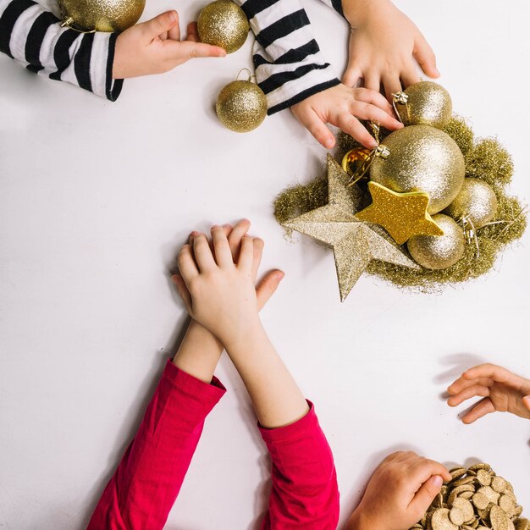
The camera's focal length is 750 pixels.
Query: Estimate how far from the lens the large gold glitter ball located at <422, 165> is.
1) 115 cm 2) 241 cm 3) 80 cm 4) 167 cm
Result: 3
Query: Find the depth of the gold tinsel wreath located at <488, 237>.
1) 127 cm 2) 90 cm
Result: 2
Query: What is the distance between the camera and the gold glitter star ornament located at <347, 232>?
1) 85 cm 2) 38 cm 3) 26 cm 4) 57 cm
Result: 1
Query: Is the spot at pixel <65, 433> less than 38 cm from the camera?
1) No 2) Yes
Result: 1
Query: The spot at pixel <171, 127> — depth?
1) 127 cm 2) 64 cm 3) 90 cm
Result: 3
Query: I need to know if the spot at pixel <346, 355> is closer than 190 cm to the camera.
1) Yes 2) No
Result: 1
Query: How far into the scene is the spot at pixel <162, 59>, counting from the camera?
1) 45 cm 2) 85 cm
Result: 2
